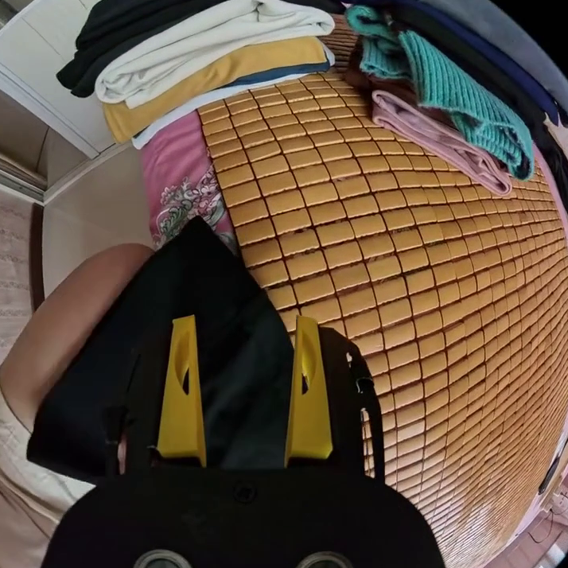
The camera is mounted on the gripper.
Between point 111,204 and point 426,199, which is further from where the shot was taken?
A. point 426,199
B. point 111,204
B.
Can you tell how far point 443,361 is from the camera?
A. 15.7 in
B. 8.5 in
B.
what is distance of point 169,194 to the camera
A. 4.2 in
B. 9.5 in
C. 6.3 in
B.
Estimate depth: point 432,377.
A. 8.4 in
B. 3.9 in
C. 18.1 in
D. 1.8 in
A.
I'd like the distance from the camera to point 438,370.
A. 8.4 in
B. 3.4 in
C. 5.3 in
A.
distance from camera to point 182,207?
A. 14.2 in
B. 9.3 in
C. 21.7 in
B.
